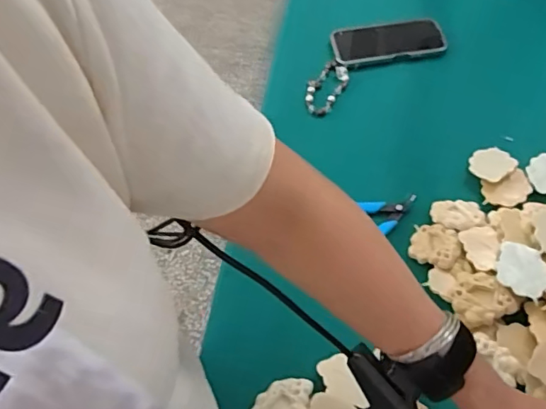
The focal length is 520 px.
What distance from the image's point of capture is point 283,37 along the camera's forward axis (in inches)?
31.78

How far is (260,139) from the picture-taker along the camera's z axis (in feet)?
1.030

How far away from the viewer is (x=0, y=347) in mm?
177

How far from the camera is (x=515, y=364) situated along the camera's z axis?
1.515 ft

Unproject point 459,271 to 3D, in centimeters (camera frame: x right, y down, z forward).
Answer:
(20.3, 7.2, 53.1)

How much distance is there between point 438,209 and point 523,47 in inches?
13.97

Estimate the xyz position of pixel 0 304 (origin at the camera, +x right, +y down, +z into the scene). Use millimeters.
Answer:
(-79, 31, 178)

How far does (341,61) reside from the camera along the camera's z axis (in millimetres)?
782

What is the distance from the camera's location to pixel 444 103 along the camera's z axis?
71.6 cm

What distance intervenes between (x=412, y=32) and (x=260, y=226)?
1.915 ft

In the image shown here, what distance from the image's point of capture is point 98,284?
20.1cm

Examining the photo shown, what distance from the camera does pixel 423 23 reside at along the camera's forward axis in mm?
809

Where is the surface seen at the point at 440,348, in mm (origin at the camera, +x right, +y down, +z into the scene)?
(118, 102, 344)

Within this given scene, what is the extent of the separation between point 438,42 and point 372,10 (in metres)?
0.126

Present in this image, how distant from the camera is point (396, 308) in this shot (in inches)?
13.46
